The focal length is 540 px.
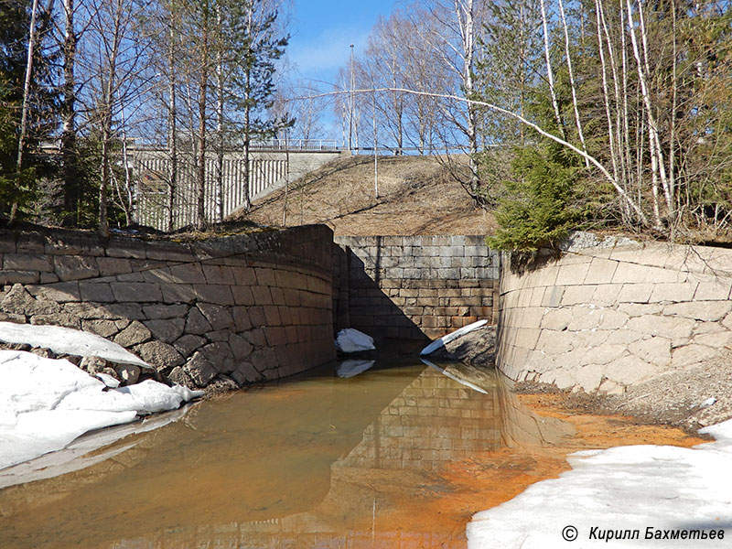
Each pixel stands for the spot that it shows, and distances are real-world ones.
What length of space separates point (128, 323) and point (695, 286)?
284 inches

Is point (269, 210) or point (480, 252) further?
point (269, 210)

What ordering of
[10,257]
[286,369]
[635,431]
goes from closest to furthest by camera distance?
[635,431]
[10,257]
[286,369]

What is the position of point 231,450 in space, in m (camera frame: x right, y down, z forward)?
(-1.25, 1.64, 5.00)

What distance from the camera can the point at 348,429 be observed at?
6012 millimetres

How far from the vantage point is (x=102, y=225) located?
7.81m

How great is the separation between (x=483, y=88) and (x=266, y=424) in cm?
1535

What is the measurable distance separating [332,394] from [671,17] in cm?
815

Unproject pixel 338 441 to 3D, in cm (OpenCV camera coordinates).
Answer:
(-28, 169, 543)

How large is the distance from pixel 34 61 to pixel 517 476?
10.8m

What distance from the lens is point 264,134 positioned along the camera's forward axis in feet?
59.2

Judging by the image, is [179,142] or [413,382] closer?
[413,382]

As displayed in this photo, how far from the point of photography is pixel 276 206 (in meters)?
23.8

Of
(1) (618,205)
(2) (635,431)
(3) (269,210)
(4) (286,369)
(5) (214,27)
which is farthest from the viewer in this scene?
(3) (269,210)

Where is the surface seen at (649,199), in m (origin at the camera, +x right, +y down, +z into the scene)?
(4.20, -1.11, 7.96)

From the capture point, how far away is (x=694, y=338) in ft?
20.7

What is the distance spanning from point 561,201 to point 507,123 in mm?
7984

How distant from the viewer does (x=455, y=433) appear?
584 cm

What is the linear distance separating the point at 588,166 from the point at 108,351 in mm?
7426

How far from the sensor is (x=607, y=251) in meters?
7.83

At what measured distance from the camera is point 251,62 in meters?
15.7

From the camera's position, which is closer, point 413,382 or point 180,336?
point 180,336

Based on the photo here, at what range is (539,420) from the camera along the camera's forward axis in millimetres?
6301
